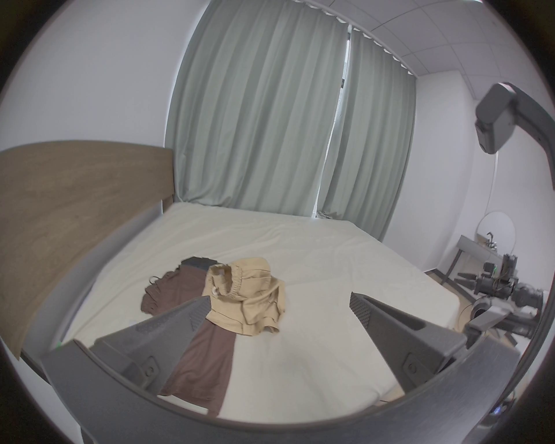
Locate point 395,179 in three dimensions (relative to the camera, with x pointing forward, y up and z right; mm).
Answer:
(1688, 595, 1619)

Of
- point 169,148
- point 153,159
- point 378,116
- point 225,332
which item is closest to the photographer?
point 225,332

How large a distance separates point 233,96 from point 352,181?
1.483 m

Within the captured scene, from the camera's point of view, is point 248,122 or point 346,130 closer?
point 248,122

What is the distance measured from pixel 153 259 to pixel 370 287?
1.003m

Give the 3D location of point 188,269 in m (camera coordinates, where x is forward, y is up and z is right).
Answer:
(0.468, -0.165, -0.311)

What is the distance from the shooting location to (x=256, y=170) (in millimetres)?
1322

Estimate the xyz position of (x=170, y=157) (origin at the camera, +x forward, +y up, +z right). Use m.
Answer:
(1.005, 0.530, -0.871)

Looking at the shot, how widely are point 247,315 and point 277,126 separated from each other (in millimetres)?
1409

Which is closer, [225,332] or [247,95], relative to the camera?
[225,332]

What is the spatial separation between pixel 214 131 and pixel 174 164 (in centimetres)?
43.7

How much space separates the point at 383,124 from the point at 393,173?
657 millimetres

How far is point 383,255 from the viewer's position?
103.9 cm

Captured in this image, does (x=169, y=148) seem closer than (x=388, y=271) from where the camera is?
No

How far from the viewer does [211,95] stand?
0.948 metres

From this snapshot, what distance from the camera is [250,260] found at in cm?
49.1

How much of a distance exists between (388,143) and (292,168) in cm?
135.1

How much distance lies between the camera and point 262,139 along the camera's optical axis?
3.970 feet

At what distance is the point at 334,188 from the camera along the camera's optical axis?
1.576 meters

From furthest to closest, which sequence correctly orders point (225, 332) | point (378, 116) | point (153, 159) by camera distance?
point (378, 116), point (153, 159), point (225, 332)

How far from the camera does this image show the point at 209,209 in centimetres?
120.1

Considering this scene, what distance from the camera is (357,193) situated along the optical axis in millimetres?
1707

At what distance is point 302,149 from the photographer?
1.333 meters
